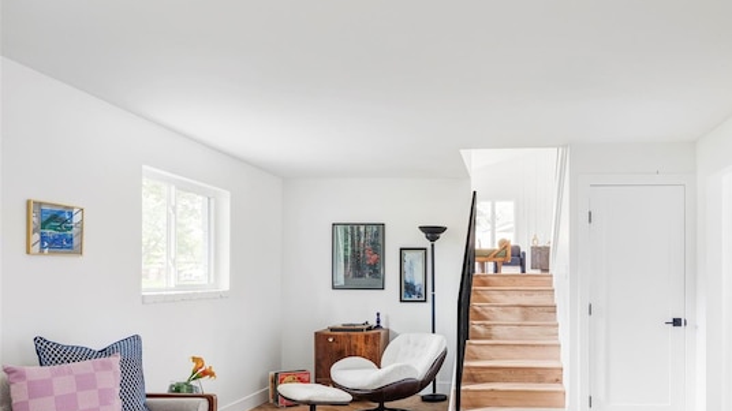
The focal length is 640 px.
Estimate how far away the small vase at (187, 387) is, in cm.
417.2
